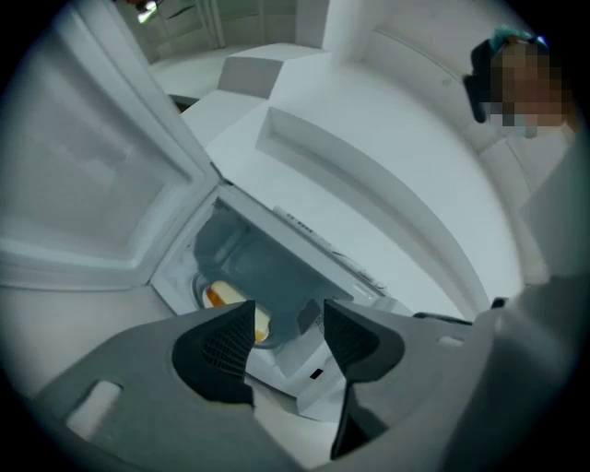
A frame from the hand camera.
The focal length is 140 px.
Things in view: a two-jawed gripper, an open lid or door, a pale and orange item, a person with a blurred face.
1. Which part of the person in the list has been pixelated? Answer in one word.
Face
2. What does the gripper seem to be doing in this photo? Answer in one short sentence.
It is reaching into an open white container, towards a pale and orange item inside.
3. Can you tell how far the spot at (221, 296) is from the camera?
22.3cm.
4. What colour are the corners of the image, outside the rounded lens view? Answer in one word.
Black
